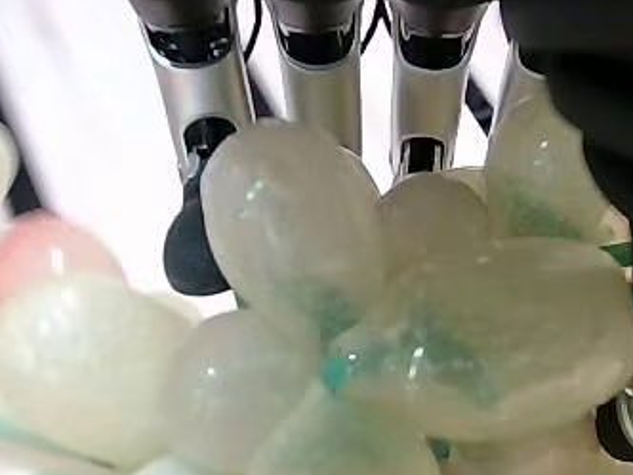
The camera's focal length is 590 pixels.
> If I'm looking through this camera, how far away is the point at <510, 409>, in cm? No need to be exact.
8 cm
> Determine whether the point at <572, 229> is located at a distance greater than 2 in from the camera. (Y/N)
Y
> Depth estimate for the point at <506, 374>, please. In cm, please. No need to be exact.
8 cm
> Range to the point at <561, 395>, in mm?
75 mm
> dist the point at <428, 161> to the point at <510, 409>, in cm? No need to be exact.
9 cm
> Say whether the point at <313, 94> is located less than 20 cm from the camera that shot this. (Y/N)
Y
